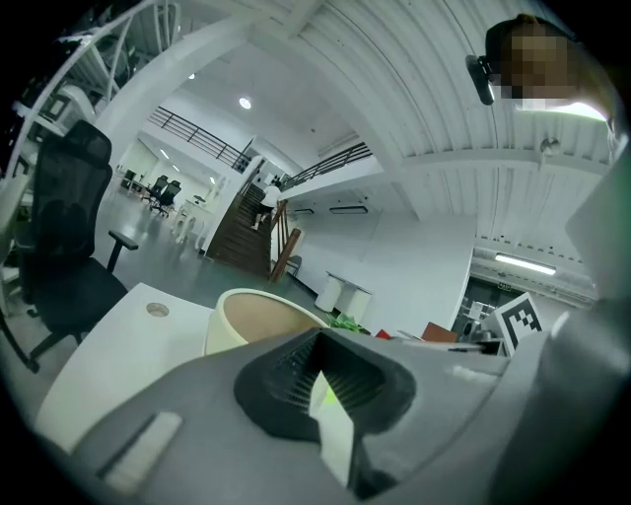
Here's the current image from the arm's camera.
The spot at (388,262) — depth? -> 2.54 metres
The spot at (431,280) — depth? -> 1.94 metres
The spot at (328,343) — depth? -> 0.09 metres
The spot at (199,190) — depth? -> 3.67 metres
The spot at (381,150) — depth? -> 1.47 metres
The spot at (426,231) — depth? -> 2.25 metres
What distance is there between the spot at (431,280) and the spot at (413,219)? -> 1.20 metres
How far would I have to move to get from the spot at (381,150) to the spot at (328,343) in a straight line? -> 2.04 metres
